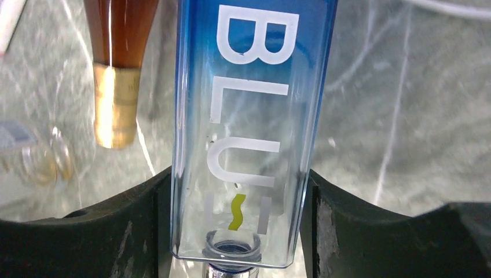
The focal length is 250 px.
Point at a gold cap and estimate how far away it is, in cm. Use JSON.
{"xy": [116, 81], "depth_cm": 17.0}
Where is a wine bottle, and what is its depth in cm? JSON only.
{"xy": [120, 18], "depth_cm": 15.5}
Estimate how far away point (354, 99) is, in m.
0.15
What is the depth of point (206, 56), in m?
0.10
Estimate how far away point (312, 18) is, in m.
0.09
